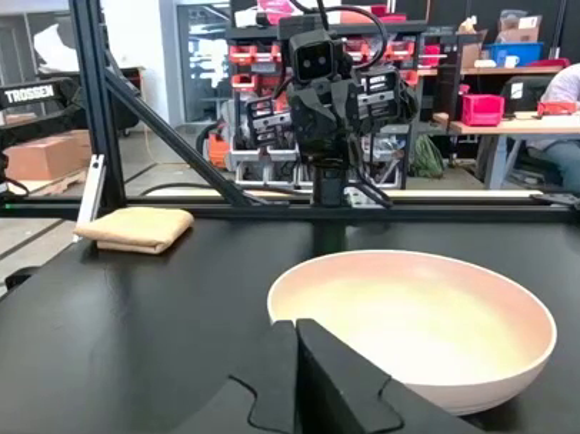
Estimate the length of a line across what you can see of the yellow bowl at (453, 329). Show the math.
Real size ≈ 19.7 cm
Edges: (312, 259), (537, 375)
Size in the image = sqrt((537 - 312)^2 + (375 - 259)^2) = 253 px
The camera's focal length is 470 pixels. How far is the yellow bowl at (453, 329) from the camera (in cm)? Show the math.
Distance from the camera = focal length * real size / size in the image = 470 * 19.7 / 253 = 36.6 cm
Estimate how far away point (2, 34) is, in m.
4.563
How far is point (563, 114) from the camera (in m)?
2.093
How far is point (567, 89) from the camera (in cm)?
234.7
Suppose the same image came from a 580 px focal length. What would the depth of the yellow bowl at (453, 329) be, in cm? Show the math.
Distance from the camera = focal length * real size / size in the image = 580 * 19.7 / 253 = 45.2 cm
